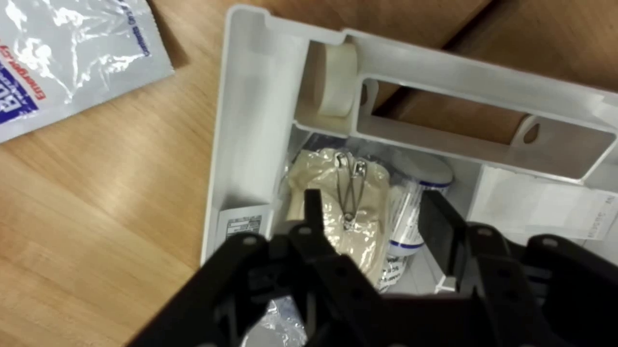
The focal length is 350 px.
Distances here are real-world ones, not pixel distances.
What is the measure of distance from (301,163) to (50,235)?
0.185 metres

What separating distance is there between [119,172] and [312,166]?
0.403 feet

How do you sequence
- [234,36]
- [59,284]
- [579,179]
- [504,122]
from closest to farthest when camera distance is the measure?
[234,36] < [579,179] < [504,122] < [59,284]

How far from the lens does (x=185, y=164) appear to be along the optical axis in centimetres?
21.0

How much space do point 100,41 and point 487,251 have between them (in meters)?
0.191

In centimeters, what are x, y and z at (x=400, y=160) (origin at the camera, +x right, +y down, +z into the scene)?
(4.5, -0.7, 17.6)

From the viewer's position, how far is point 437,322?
86 mm

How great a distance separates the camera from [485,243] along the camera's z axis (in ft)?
0.387

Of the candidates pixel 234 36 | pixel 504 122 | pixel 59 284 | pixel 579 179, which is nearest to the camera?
pixel 234 36

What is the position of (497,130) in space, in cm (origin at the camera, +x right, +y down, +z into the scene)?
(10.3, -2.4, 19.4)

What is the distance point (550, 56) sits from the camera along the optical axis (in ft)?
0.579

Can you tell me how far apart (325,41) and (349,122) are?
0.034 meters

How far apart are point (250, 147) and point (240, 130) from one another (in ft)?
0.039

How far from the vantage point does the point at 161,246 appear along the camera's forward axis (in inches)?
9.43

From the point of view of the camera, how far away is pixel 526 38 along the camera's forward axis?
6.81 inches

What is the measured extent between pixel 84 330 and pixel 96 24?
9.30 inches

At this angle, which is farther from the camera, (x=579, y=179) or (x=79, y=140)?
(x=79, y=140)

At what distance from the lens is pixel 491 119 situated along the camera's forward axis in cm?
19.1

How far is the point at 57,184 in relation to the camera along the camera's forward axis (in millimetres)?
219

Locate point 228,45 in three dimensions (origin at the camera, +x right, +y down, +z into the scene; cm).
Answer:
(-3.1, -5.0, 13.8)

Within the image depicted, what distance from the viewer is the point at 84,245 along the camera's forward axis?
241mm

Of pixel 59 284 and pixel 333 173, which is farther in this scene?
pixel 59 284
